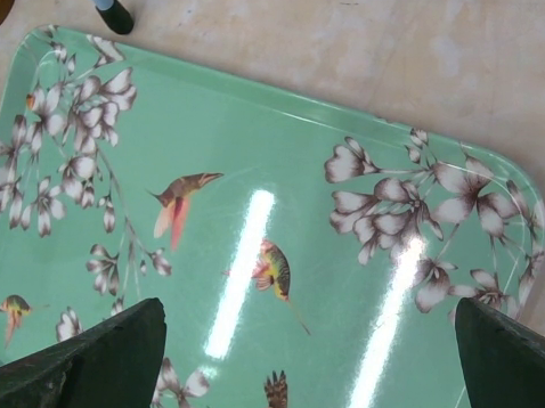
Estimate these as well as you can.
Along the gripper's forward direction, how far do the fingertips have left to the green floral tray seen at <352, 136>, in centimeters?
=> 16.1
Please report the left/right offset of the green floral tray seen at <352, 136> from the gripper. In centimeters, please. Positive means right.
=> +2.2
